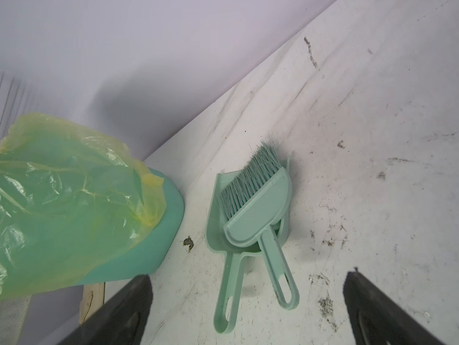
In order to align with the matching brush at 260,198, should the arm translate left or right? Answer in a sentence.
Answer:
To reach the matching brush at 260,198, the hand has to go right.
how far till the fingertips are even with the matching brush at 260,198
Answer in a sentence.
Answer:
The matching brush at 260,198 lies ahead of the gripper tips, along the gripper axis, by 16.9 centimeters.
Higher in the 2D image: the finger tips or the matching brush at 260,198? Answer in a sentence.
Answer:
In the 2D image, the matching brush at 260,198 appears higher than the finger tips.
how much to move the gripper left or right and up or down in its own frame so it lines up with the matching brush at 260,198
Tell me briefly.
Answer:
You'd move 2.3 centimeters right and 7.4 centimeters down.
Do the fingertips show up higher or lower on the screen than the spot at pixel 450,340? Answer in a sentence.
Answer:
The fingertips are higher in the photo.
